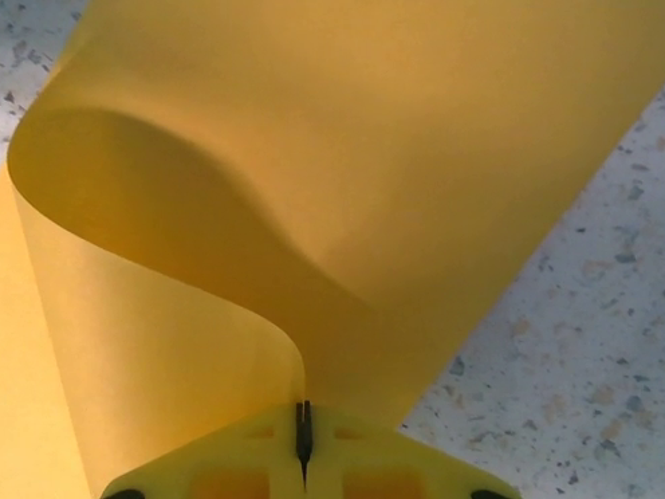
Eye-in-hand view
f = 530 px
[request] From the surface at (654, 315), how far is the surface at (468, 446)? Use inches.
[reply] 1.7 in.
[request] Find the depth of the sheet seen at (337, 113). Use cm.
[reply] 9.6 cm.
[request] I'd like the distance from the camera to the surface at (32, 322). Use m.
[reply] 0.109 m.
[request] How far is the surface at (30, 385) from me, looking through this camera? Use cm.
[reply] 11.1 cm.
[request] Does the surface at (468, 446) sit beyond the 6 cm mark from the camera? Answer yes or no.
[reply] Yes.
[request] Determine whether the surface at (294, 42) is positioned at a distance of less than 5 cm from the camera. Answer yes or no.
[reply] No.
